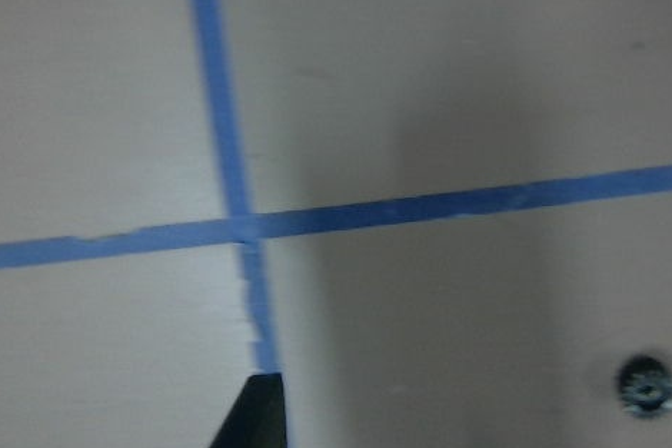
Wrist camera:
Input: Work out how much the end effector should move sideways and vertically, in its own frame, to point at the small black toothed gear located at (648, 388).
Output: right by 73 mm, then down by 50 mm
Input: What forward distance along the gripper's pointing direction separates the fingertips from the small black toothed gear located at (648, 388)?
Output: about 99 mm
